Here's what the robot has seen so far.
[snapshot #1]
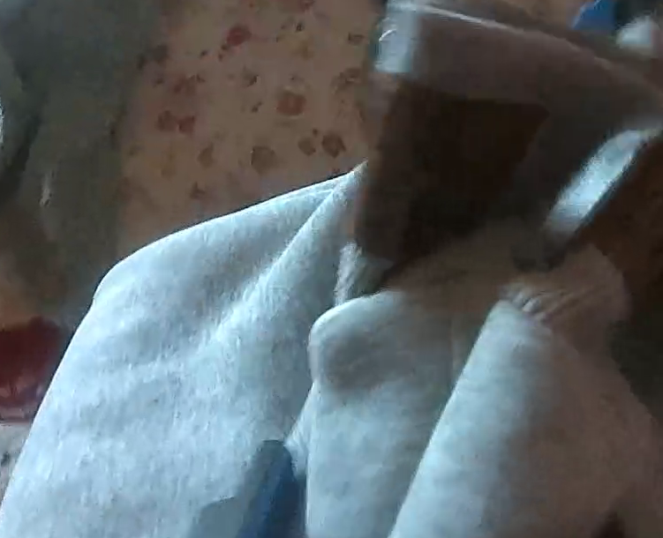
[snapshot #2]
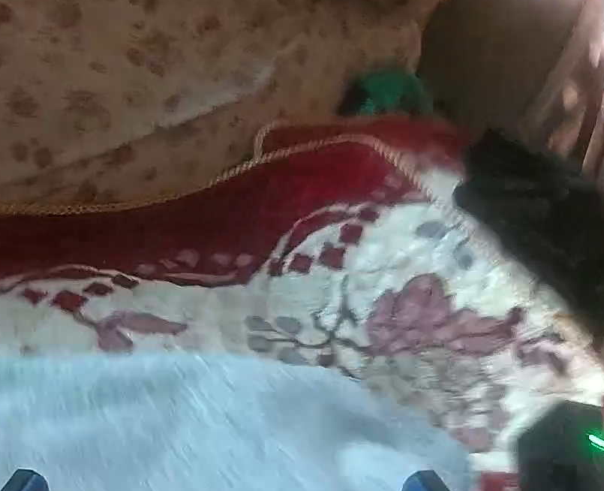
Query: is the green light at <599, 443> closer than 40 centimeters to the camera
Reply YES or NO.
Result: YES
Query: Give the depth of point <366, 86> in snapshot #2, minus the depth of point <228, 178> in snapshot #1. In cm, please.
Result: 16.4 centimeters
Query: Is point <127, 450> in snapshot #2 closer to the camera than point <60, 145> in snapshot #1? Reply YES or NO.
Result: YES
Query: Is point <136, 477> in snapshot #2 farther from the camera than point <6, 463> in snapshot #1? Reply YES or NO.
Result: NO
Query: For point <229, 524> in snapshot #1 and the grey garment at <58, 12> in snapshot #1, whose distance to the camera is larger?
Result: the grey garment at <58, 12> in snapshot #1
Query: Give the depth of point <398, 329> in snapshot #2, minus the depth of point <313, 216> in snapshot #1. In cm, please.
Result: 23.4 centimeters
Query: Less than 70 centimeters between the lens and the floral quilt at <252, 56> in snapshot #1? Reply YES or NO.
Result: YES
